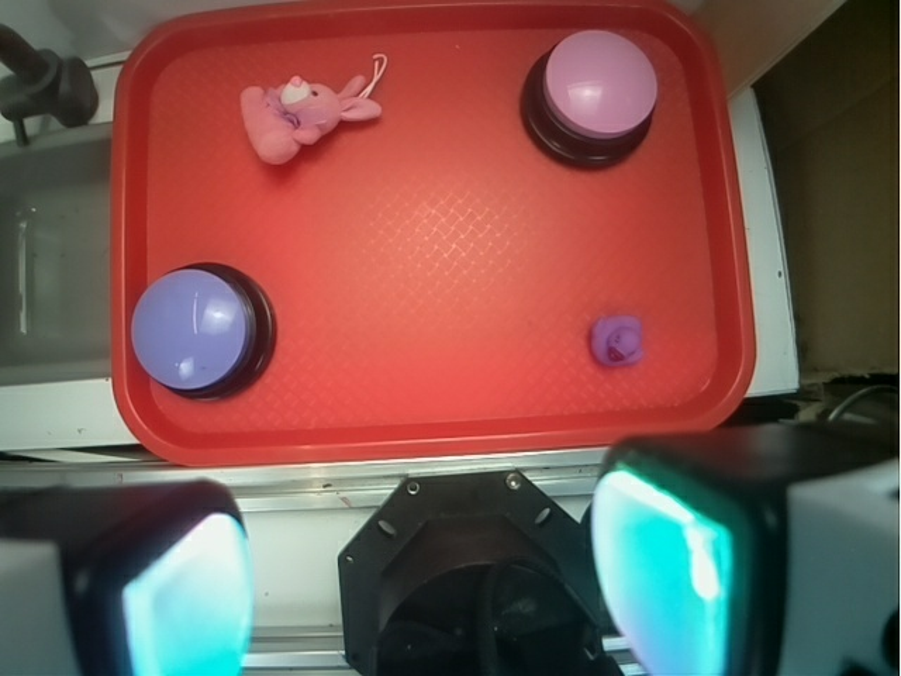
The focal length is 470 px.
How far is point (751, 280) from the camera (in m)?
0.29
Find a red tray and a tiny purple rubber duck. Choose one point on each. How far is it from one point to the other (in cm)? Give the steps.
Red tray: at (451, 266), depth ≈ 29.8 cm
Tiny purple rubber duck: at (617, 340), depth ≈ 28.0 cm
Gap across the image ≈ 11.0 cm
Depth gap = 29.8 - 28.0 = 1.8 cm
Straight-line distance = sqrt(gap across the image^2 + depth gap^2) = sqrt(11.0^2 + 1.8^2) = 11.1 cm
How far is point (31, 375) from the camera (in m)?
0.29
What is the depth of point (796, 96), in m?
0.30
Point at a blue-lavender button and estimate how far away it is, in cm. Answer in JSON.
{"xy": [196, 333], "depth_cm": 25.6}
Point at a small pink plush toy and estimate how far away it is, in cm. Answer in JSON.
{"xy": [300, 111], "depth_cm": 27.5}
